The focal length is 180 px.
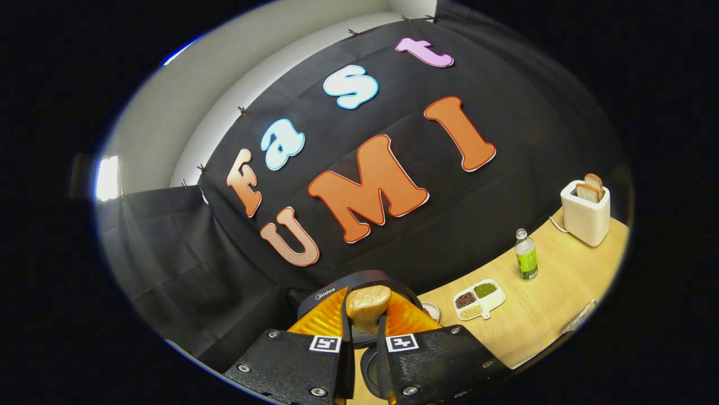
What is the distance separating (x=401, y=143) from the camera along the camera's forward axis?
0.569 m

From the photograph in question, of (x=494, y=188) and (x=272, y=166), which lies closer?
(x=494, y=188)

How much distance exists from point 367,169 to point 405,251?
14.84 inches

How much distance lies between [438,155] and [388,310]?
1.896ft

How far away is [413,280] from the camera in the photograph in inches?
27.13

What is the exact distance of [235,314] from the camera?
560 millimetres

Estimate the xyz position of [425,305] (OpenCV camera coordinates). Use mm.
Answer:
(242, 420, 554)

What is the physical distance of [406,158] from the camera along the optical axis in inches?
22.78

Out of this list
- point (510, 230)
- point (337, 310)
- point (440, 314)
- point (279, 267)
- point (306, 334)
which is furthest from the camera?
point (279, 267)

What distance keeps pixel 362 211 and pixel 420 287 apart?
1.513ft

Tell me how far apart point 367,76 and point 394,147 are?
0.361 metres

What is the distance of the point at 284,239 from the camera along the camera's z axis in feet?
2.737

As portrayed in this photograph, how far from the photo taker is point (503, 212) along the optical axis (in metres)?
0.524

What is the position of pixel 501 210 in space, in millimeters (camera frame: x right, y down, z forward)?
(525, 15, 524)

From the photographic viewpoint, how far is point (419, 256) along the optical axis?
655 mm

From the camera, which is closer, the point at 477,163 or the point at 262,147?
the point at 477,163

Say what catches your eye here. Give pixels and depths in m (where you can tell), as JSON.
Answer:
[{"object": "small dish", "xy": [431, 310], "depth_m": 0.506}, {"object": "green bottle", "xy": [526, 262]}, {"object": "spoon", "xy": [368, 304], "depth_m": 0.098}, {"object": "toaster", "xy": [586, 214]}]

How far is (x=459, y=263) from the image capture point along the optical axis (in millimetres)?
617
